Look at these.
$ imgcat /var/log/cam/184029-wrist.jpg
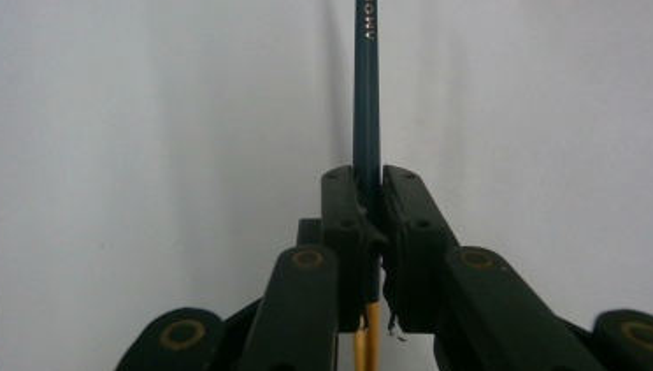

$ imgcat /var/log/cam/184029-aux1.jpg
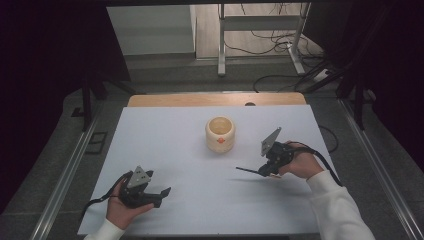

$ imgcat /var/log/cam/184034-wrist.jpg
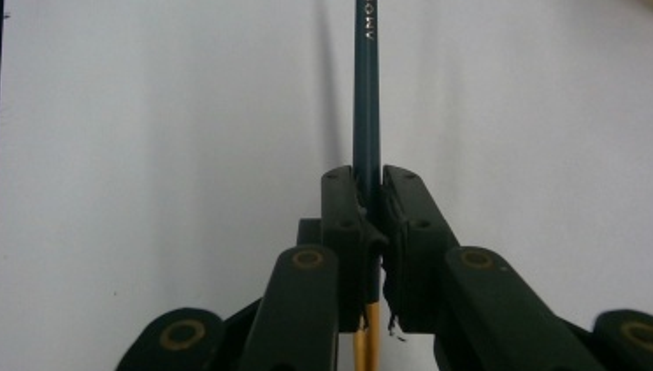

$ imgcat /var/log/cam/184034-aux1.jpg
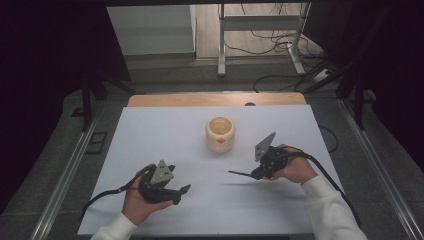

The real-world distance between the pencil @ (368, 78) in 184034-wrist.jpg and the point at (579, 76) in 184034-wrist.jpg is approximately 10.4 cm.
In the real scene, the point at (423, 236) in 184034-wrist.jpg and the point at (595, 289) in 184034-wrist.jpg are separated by 10.3 cm, point to point.
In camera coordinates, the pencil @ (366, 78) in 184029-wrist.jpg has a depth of 9.9 cm.
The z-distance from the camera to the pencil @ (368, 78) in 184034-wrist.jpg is 10.0 cm.
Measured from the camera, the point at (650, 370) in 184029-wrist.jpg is 5.0 cm away.
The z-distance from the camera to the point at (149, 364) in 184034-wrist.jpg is 5.3 cm.
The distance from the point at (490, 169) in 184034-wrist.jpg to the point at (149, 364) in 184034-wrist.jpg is 13.2 cm.
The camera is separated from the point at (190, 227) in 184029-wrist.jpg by 15.7 cm.
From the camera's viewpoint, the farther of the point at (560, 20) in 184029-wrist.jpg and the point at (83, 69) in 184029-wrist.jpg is the point at (83, 69) in 184029-wrist.jpg.
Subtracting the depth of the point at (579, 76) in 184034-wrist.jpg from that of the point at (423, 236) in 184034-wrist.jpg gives -7.4 cm.
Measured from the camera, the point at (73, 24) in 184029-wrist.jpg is 17.9 cm away.
